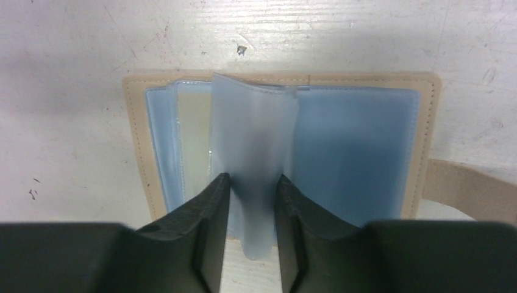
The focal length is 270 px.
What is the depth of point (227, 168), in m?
0.147
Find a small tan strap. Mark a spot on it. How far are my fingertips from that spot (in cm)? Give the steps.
Where the fingertips would meet: at (251, 178), depth ≈ 14.9 cm
Small tan strap: at (458, 186), depth ≈ 13.2 cm
Forward = object depth - fingertip depth = 13.2 - 14.9 = -1.7 cm
Right of the fingertips ≈ 10.5 cm
Down from the fingertips ≈ 0.2 cm
Distance = sqrt(forward^2 + right^2 + down^2) = sqrt((-1.7)^2 + 10.5^2 + 0.2^2) = 10.6 cm
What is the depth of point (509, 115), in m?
0.118
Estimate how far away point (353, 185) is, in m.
0.142
